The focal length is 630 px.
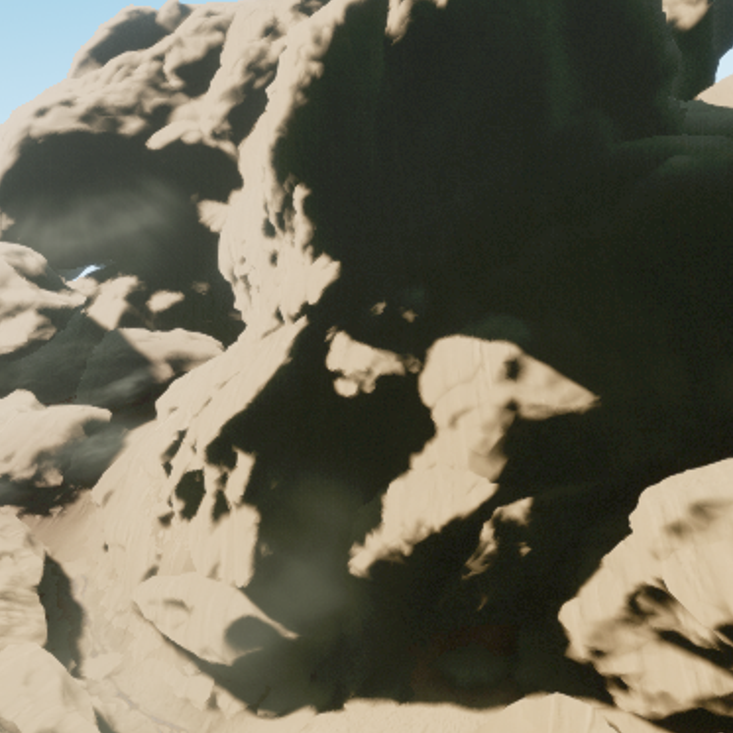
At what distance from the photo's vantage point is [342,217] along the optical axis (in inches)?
1705

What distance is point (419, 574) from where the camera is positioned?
38.9 m

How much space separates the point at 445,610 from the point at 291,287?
2276 cm

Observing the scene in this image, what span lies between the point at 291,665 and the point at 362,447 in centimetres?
1414

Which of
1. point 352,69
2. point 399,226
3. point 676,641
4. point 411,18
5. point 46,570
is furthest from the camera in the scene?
point 46,570

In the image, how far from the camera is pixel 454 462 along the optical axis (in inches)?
1501

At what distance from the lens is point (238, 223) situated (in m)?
64.9

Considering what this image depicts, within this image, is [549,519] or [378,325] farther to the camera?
[378,325]

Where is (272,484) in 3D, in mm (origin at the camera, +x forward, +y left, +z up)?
(40245, 6061, -7157)

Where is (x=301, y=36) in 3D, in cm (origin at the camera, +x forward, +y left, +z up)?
(3963, 438, 2224)

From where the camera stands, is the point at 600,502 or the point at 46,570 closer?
the point at 600,502

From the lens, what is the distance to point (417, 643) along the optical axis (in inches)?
1647

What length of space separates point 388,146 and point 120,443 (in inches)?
1995

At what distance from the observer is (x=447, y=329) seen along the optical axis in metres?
42.3

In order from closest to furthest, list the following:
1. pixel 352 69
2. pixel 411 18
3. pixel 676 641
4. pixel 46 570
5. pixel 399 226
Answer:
pixel 676 641 → pixel 411 18 → pixel 352 69 → pixel 399 226 → pixel 46 570

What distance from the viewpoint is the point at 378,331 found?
4265 cm

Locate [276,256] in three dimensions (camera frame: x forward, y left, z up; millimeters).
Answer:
(50733, 7568, 9250)

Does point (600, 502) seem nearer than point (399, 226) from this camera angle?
Yes

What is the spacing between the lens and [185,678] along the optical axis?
42.6 metres

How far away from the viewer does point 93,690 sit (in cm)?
4285

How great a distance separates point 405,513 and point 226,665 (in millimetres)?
15270

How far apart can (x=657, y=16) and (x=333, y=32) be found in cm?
2786

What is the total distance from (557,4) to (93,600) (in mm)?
57772
